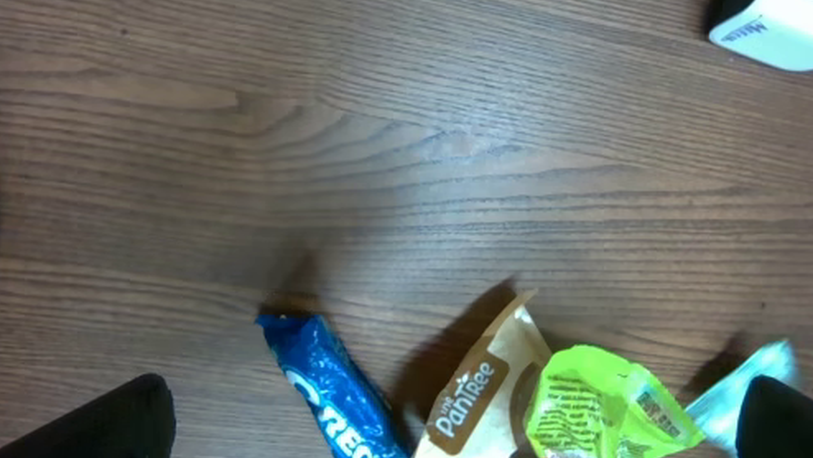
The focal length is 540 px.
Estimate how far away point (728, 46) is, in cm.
38.1
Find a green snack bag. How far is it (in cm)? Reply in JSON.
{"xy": [608, 422], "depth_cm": 30.8}
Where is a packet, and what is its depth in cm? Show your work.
Position in the image: (344, 402)
Endpoints: (314, 418), (371, 385)
Apparent size = √((371 − 314)² + (418 − 385)²) = 66 px
Actual size ≈ 3.9 cm
Distance = focal length × actual size / apparent size = 540 × 3.9 / 66 = 31.9 cm
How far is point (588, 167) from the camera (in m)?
0.38
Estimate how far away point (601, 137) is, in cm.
38.0
